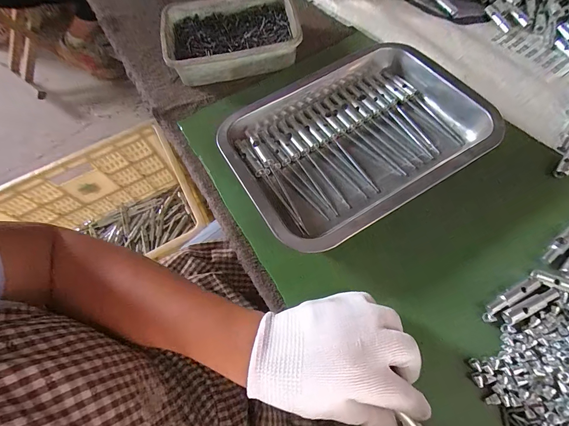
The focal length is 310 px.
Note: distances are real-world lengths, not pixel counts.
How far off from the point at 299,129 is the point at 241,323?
0.717 ft

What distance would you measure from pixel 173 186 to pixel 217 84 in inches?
25.43

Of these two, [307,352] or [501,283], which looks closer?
[307,352]

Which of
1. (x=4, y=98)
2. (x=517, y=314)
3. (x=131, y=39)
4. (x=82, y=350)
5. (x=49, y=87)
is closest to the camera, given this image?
(x=82, y=350)

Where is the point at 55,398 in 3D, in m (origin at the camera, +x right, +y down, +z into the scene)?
(-0.130, 0.105, 0.174)

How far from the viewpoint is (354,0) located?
1.491 ft

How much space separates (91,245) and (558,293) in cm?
41.6

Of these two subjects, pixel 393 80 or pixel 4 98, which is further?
pixel 4 98

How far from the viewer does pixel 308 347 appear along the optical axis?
213 millimetres

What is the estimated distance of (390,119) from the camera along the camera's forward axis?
14.24 inches

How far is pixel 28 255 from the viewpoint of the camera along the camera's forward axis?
249 millimetres

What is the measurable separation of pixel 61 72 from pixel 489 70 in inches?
60.96

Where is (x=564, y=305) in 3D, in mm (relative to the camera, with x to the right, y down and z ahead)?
(237, 79, 260)

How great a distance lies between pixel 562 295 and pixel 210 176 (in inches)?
13.92

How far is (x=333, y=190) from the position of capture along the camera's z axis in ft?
1.06

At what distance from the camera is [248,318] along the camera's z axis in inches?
9.68

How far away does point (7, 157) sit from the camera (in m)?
1.09

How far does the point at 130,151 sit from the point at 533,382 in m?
0.89

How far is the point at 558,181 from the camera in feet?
1.02

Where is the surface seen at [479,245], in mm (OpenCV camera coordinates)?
(185, 31, 291)

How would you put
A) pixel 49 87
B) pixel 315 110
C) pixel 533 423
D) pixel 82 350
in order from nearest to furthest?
pixel 82 350 < pixel 533 423 < pixel 315 110 < pixel 49 87

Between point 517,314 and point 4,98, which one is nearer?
point 517,314

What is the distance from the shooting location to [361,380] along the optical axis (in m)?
0.20
